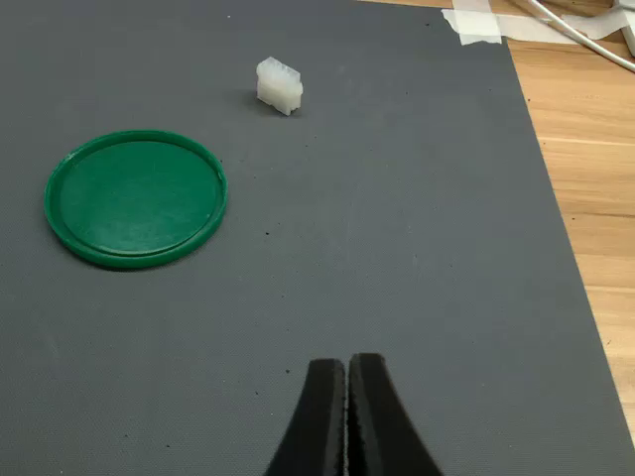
**What is the Euclidean distance between the white terminal seen at (279, 85) and the green lid seen at (137, 199)? Reply in plain English.**
It's about 10.5 cm.

**5.5 cm wide hole, the green lid pass or not**
no

**Determine whether the white terminal is wider than 1 cm.**
yes

**What's the depth to the green lid? Reply in plain English.**
I'd say 30.1 cm.

